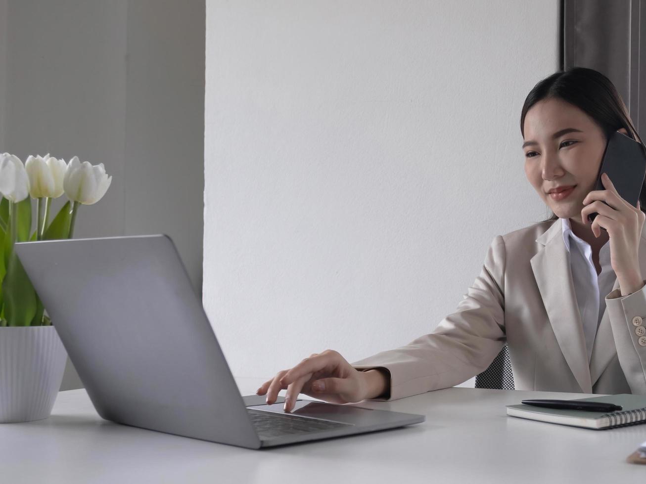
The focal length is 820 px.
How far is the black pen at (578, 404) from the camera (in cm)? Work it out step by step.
Opposite edges: (522, 401), (622, 408)
Actual span parallel to the image plane ≈ 11.4 cm
Span in the image = √((622 - 522)² + (408 - 401)²) = 100 px
Distance = focal length × actual span / span in the image = 820 × 11.4 / 100 = 93.5 cm
